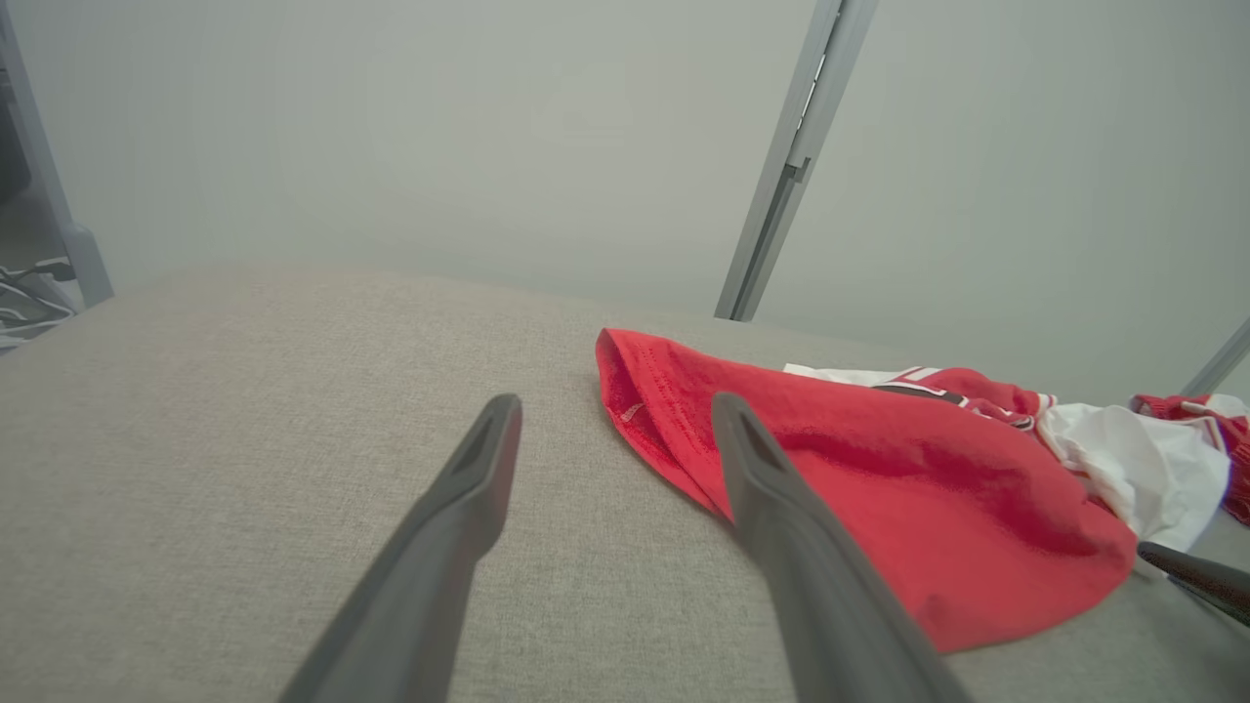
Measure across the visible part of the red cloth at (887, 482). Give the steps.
Physical span ~ 25.8 cm
Edges: (641, 333), (1091, 607)
Span in pixels = sqrt((1091 - 641)**2 + (607 - 333)**2) = 527 px
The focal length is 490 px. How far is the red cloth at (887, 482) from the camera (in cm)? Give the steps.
Depth = focal length * physical span / span in pixels = 490 * 25.8 / 527 = 24.0 cm
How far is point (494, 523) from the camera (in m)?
0.083
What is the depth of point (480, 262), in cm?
70.6
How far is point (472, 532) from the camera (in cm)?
7.6
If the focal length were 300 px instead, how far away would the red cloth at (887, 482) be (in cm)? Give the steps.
Depth = focal length * physical span / span in pixels = 300 * 25.8 / 527 = 14.7 cm
